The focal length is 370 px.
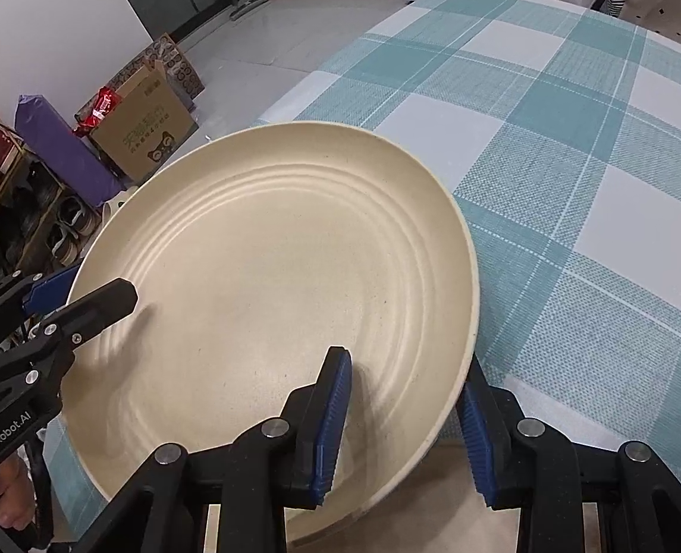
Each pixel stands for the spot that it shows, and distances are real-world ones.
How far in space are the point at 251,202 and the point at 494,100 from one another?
17.9 cm

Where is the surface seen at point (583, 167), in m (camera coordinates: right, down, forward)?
(0.142, -0.066, 0.175)

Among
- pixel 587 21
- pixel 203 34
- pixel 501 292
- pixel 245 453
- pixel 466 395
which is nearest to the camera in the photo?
pixel 245 453

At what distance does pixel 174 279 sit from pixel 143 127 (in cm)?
115.7

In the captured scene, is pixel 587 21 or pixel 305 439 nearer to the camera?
pixel 305 439

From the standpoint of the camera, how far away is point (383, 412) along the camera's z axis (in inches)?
4.70

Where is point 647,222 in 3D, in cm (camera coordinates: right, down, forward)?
(16.8, -3.0, 14.7)

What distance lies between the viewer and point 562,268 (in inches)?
6.14

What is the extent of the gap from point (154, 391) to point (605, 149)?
0.939 ft

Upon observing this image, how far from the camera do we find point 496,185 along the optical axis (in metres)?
0.19

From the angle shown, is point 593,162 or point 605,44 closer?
point 593,162

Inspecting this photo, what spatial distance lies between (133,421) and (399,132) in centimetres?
23.2

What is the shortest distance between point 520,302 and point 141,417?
0.615 feet

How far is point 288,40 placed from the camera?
4.465ft

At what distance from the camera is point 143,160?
43.55 inches

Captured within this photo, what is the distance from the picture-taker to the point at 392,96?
0.823 ft

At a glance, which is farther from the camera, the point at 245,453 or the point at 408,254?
the point at 408,254

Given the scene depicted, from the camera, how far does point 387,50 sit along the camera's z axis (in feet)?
0.94

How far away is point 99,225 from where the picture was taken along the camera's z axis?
113.1 cm

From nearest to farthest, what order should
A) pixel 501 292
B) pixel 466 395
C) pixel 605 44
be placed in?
pixel 466 395 → pixel 501 292 → pixel 605 44

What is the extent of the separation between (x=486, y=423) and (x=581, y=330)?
0.10 metres

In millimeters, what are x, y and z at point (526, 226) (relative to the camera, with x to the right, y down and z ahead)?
(96, -26, 172)

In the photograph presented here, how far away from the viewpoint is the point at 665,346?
0.12m
